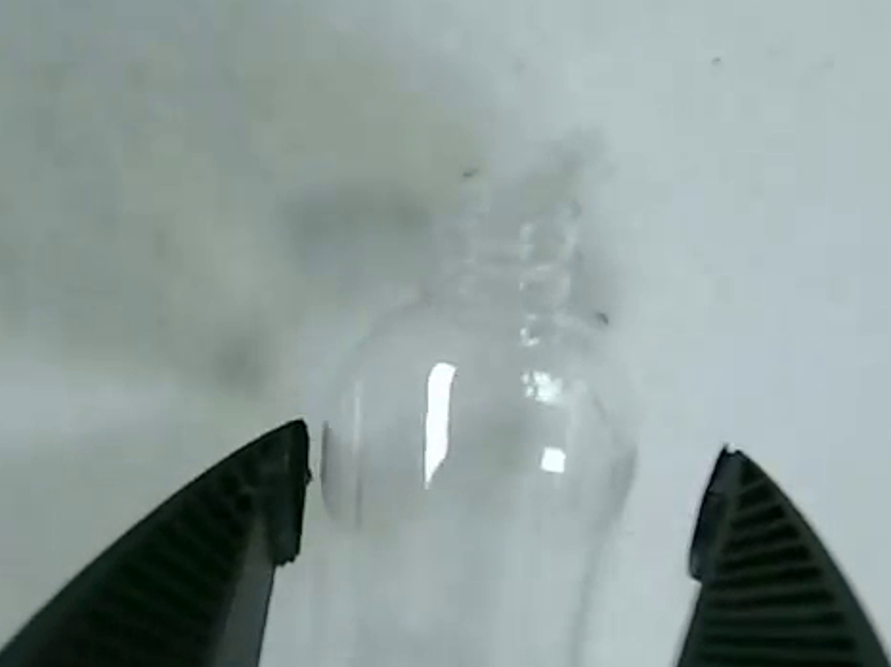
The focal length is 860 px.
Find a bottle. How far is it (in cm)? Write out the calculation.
Location: (478, 442)
Endpoints: (324, 488), (622, 501)
Span in the image = √((622 − 324)² + (501 − 488)²) = 298 px
Physical span ≈ 5.3 cm
Depth = focal length × physical span ÷ span in the image = 860 × 5.3 ÷ 298 = 15.3 cm
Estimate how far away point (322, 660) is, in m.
0.153
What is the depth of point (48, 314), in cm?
12.1
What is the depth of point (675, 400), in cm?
14.7
